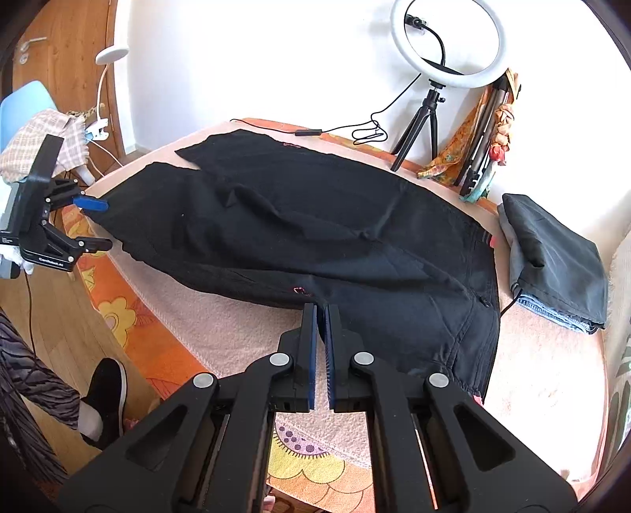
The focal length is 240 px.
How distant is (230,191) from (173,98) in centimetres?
93.9

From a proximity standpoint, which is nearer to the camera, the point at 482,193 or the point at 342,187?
the point at 342,187

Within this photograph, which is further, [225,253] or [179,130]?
[179,130]

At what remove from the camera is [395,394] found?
0.061 metres

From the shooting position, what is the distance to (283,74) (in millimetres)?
561

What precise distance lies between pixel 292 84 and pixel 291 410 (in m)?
0.731

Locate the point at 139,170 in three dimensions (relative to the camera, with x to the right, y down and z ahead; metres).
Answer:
(-0.379, -0.176, 0.405)

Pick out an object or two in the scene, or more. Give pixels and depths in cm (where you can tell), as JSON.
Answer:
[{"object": "ring light", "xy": [448, 40]}, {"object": "black pants", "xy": [316, 237], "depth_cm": 26.8}, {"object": "pink towel", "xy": [221, 328], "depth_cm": 20.1}]

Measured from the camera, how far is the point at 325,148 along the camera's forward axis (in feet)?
1.703

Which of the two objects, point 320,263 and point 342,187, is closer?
point 320,263

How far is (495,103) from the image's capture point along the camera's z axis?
0.320 metres

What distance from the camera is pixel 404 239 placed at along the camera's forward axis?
298mm

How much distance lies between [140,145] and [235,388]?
1.713m

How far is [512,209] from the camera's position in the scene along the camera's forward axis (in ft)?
1.110

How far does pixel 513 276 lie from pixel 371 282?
0.250 meters

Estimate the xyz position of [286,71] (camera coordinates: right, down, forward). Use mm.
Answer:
(-85, -510, 552)

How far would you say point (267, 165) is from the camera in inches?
15.72

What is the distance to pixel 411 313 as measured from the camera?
20.8 cm
